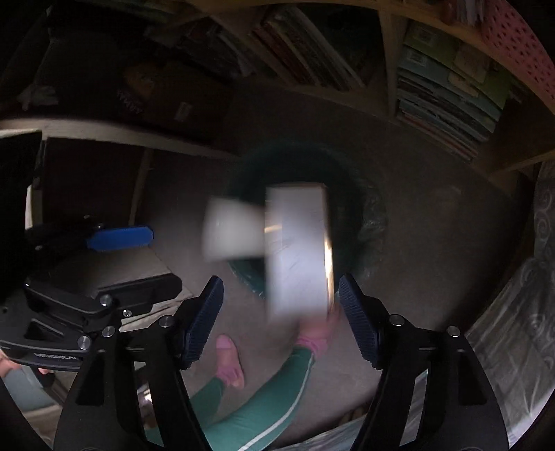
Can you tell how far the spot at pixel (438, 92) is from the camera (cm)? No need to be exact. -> Around 22 cm.
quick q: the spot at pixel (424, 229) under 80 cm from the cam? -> Yes.
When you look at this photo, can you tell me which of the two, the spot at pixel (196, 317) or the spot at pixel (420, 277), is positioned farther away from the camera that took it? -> The spot at pixel (420, 277).
